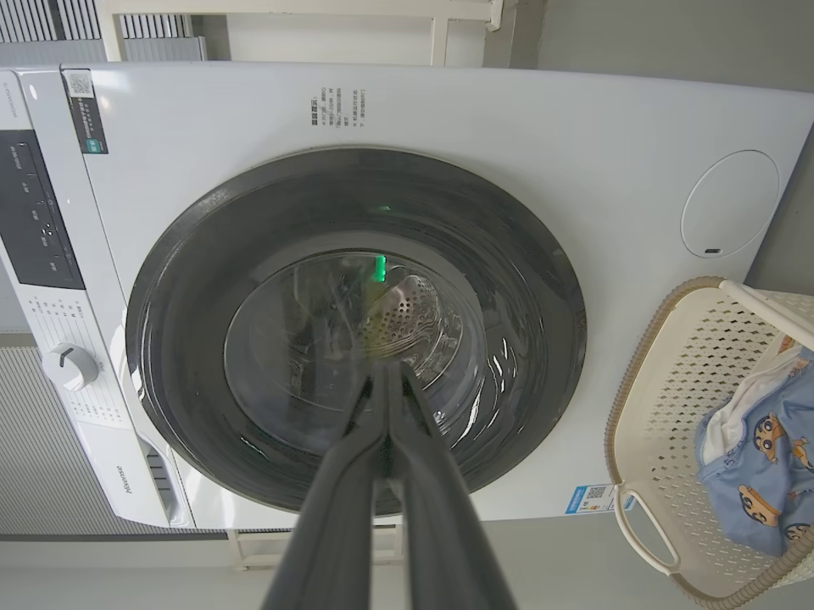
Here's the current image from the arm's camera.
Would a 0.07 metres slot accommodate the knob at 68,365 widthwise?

Yes

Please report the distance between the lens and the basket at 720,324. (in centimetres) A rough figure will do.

About 41 centimetres

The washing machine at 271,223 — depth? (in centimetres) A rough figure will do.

About 35 centimetres

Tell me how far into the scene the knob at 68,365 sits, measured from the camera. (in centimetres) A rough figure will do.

About 43 centimetres

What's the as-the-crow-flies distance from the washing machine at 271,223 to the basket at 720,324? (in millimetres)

About 444 millimetres

